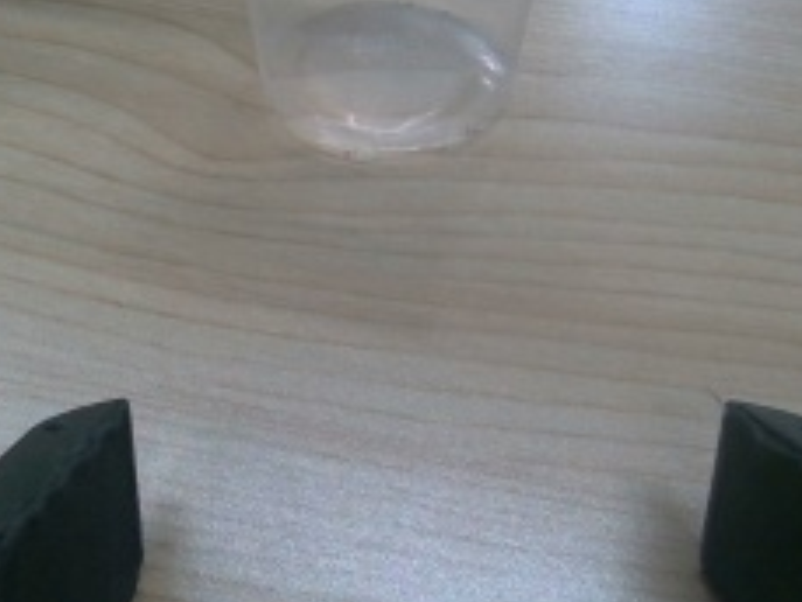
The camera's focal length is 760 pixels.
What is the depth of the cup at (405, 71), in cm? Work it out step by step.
True size ≈ 5.1 cm
Opposite edges: (260, 71), (513, 71)
Size in pixels = 513 − 260 = 253 px
Depth = focal length × true size ÷ size in pixels = 760 × 5.1 ÷ 253 = 15.3 cm
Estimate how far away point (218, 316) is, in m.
0.125
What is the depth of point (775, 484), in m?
0.079
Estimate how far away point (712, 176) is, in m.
0.139
